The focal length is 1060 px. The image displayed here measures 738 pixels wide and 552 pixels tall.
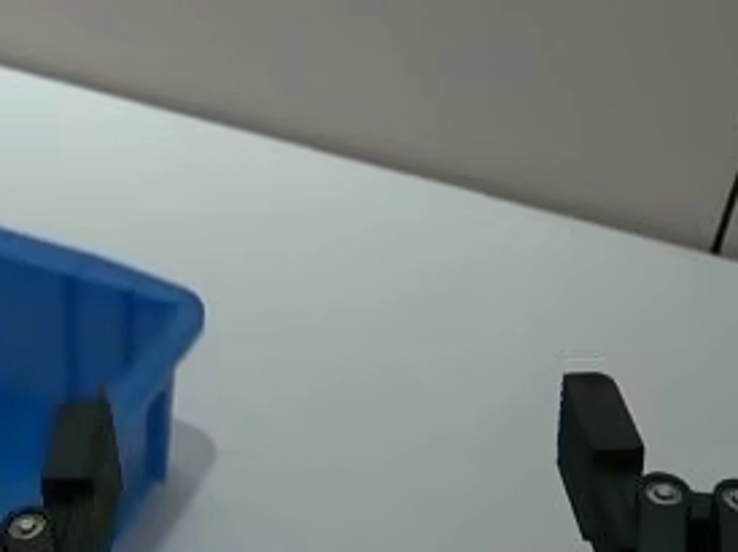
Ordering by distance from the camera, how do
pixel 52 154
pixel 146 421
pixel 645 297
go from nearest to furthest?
1. pixel 146 421
2. pixel 645 297
3. pixel 52 154

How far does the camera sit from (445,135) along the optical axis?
1.909 ft

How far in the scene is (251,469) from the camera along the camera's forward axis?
1.338 feet

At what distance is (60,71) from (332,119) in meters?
0.18

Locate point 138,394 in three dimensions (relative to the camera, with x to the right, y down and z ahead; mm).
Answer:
(-71, 36, 331)

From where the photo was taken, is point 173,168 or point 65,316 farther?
point 173,168

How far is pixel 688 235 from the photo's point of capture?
569 mm

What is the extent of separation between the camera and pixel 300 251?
0.52m

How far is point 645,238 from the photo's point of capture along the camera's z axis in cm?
56.8

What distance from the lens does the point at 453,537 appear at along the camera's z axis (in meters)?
0.39

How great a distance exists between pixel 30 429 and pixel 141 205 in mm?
166

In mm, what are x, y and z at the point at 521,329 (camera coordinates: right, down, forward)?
(69, 23, 495)

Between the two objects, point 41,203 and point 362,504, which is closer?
point 362,504

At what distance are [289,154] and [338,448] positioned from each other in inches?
8.73

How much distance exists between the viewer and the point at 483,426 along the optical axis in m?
0.44

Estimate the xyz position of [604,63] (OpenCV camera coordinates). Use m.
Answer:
(0.118, -0.108, 0.532)

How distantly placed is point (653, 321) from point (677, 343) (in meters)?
0.02

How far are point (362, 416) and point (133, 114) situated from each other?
26.8 cm

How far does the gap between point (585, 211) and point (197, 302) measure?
27.9 cm

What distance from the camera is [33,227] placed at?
51.4cm

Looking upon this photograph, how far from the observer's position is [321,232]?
539mm

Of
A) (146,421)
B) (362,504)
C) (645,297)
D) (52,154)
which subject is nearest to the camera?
(146,421)

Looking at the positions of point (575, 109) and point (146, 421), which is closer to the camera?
point (146, 421)
